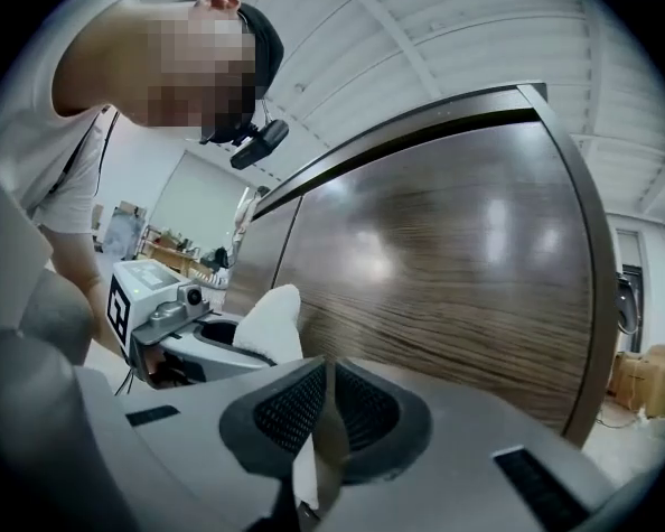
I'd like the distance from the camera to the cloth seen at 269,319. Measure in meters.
0.137m
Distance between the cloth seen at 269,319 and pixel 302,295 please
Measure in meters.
0.094m
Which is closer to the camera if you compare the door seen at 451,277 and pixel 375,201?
the door seen at 451,277
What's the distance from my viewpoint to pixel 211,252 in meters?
3.414m
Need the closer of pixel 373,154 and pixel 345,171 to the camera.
pixel 373,154
